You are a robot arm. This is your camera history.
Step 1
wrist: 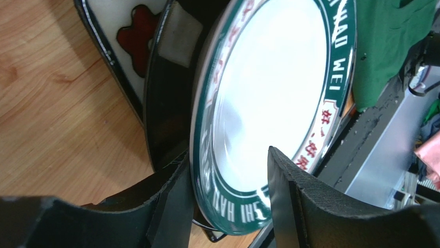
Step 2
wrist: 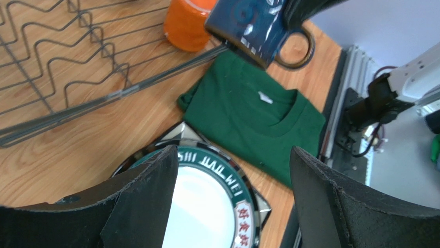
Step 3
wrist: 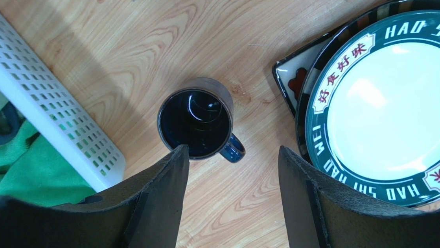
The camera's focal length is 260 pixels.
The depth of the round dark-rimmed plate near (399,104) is 25.3 centimeters.
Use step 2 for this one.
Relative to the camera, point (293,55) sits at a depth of 63.3 centimeters.
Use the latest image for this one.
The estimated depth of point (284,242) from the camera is 34.6 centimeters.
